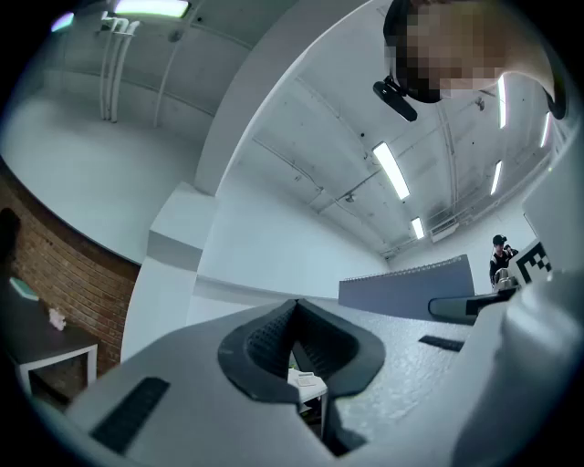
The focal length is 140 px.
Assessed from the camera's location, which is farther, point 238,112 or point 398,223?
point 398,223

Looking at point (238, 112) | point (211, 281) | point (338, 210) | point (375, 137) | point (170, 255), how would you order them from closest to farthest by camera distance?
point (238, 112) → point (170, 255) → point (211, 281) → point (375, 137) → point (338, 210)

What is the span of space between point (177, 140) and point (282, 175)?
165.3 centimetres

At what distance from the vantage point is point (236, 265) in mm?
1206

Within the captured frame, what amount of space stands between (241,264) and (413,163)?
3.308 m

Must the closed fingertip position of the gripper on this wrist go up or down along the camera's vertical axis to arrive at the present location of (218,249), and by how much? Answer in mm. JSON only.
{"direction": "down", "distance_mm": 104}

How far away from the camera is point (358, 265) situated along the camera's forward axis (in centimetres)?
284.8

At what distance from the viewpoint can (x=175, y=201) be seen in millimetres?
904

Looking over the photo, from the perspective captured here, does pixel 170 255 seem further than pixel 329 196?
No

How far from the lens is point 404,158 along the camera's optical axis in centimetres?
192.2

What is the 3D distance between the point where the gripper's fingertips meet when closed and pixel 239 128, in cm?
99.9

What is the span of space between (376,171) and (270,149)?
1.749m

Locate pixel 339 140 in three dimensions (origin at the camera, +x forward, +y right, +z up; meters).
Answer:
(1.809, 0.709, 1.387)

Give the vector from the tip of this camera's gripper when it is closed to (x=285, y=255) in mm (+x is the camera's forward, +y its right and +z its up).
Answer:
(1543, -104, -234)

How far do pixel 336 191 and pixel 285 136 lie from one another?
1.401 meters

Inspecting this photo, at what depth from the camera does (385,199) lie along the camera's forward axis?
268.2 centimetres

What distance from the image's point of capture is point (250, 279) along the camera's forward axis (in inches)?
48.31

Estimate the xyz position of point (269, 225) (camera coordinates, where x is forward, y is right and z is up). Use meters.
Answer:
(1.725, -0.296, 0.082)

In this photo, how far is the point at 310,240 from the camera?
214.5 centimetres

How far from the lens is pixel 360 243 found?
139.47 inches

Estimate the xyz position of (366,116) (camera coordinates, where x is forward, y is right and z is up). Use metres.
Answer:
(1.547, 1.090, 1.730)

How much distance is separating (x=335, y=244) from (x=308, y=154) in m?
1.691

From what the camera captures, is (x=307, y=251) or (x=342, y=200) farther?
(x=342, y=200)

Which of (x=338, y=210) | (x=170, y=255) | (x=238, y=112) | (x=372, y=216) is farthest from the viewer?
(x=372, y=216)

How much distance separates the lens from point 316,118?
1575 millimetres

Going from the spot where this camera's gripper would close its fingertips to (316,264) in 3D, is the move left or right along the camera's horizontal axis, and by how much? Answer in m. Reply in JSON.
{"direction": "right", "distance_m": 0.325}

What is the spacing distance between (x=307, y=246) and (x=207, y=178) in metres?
1.519
